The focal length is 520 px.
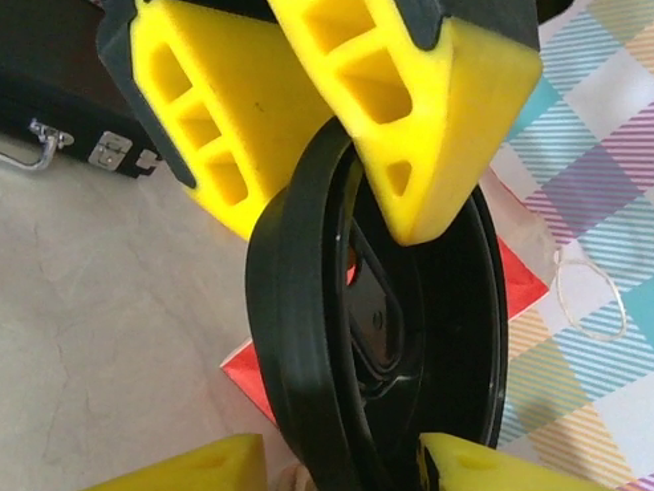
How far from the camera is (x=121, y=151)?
499 millimetres

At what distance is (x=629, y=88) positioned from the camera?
2.084 feet

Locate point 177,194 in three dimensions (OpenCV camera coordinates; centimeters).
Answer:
(-16.5, -5.6, 57.8)

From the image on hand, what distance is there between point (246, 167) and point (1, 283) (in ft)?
1.163

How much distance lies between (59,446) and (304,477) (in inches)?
6.49

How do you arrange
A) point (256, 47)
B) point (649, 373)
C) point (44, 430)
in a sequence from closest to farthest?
point (256, 47) < point (44, 430) < point (649, 373)

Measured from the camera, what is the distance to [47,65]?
1.496 ft

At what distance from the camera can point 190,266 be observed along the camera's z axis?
52.1cm

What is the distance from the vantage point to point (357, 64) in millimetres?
80

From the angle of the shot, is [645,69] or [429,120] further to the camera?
[645,69]

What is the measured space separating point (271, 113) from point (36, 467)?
31.7 cm

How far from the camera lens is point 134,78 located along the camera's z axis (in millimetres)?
108

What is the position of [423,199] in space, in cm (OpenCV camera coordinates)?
(1.6, -0.8, 8.8)

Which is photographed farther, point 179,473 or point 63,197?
point 63,197

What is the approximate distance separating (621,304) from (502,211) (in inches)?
9.60

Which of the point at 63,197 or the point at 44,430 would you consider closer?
the point at 44,430

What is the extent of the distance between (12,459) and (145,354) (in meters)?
0.125

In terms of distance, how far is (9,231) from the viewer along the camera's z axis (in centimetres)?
40.8

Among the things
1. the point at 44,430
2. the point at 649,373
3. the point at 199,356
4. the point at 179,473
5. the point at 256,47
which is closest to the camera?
the point at 179,473

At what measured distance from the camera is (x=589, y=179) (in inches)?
25.24

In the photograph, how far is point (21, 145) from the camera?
463 mm

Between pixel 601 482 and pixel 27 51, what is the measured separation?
70.6 centimetres

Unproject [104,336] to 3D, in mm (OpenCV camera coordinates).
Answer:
(-175, 71, 407)
